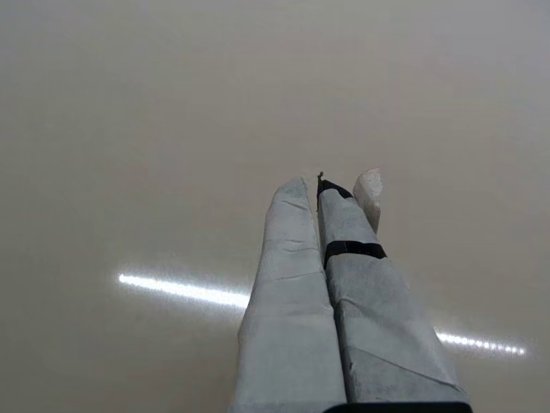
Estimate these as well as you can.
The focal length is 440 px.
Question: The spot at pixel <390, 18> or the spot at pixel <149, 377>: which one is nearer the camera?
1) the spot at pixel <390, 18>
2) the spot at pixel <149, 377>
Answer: 2

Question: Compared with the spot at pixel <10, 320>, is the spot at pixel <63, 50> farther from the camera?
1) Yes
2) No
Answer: 1

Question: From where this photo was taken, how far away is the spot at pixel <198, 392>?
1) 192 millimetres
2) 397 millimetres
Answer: 1

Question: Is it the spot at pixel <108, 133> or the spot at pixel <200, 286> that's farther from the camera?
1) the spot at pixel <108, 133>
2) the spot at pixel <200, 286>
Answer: 1

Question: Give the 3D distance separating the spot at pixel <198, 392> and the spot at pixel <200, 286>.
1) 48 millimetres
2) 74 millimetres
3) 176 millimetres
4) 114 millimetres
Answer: 1

